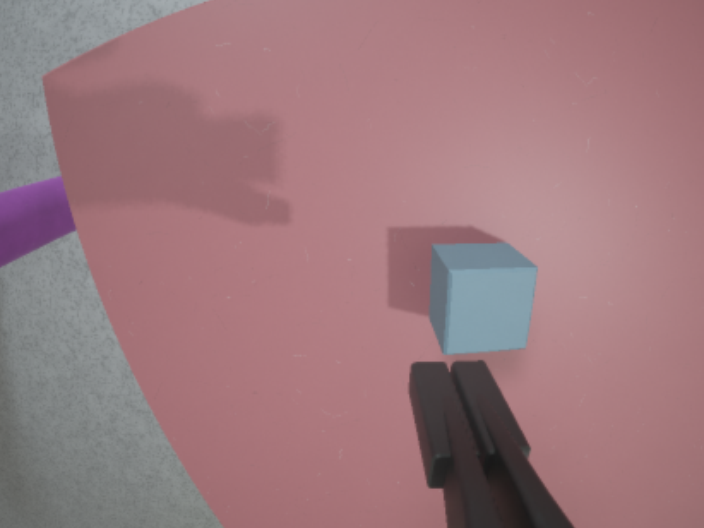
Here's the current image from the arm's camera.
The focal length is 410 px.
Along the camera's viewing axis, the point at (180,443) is 23.9 centimeters out.
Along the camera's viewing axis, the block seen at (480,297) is 16.1 centimeters out.
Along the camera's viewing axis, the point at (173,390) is 22.4 centimeters out.
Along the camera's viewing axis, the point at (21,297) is 113.1 centimeters out.
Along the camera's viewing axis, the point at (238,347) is 21.3 centimeters out.
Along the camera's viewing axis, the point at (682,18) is 14.9 centimeters out.
